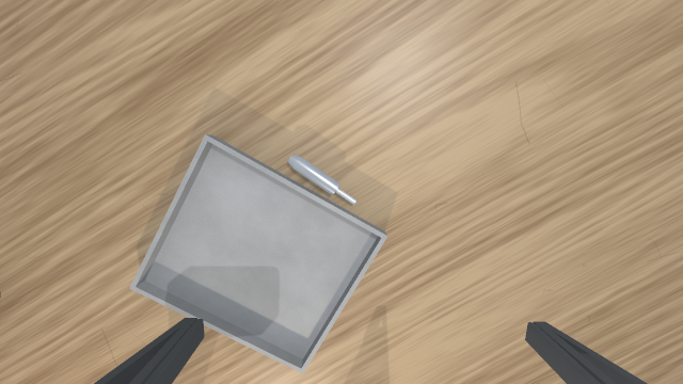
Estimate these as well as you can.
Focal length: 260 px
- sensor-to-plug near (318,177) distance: 19.3cm
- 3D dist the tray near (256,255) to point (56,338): 18.7cm
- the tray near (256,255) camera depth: 20.9cm
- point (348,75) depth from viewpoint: 19.3cm
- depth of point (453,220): 21.0cm
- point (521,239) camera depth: 21.3cm
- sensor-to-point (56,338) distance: 22.1cm
